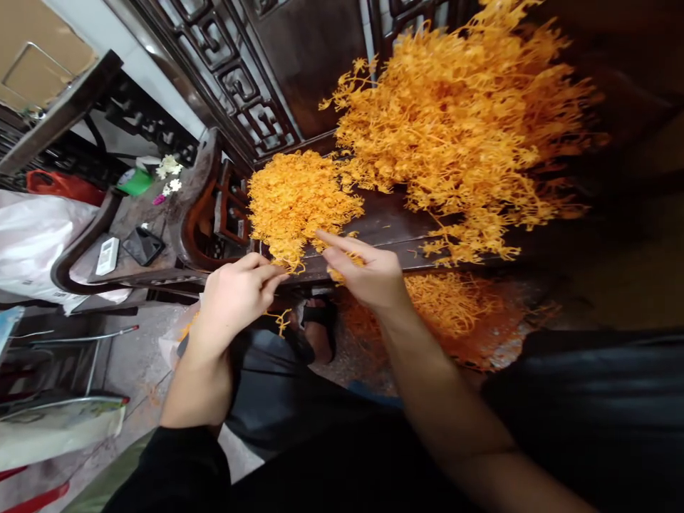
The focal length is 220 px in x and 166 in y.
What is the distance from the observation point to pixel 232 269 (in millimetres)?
223

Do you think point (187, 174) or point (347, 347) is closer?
point (187, 174)

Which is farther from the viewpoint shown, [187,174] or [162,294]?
[162,294]

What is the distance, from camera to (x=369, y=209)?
54.6cm

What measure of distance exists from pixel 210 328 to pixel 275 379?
7.64 inches

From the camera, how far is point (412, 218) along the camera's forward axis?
21.61 inches

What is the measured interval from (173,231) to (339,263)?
0.909ft

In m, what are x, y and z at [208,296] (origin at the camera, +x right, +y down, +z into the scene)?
(-0.146, 0.060, 0.222)

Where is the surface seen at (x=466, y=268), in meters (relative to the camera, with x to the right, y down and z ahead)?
(0.288, 0.039, 0.681)

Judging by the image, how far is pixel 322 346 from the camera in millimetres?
654

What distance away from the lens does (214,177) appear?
1.445ft

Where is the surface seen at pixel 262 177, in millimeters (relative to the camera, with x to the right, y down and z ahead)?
(-181, -249, 500)

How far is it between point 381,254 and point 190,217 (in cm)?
32.0

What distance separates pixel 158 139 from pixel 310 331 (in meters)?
0.761

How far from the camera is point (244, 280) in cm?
22.0

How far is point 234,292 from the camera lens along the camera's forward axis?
21.4cm

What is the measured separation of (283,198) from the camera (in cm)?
44.6

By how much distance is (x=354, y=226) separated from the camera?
0.537 metres

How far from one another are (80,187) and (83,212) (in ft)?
0.657

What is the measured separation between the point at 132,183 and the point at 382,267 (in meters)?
0.763

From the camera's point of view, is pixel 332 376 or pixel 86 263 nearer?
pixel 86 263
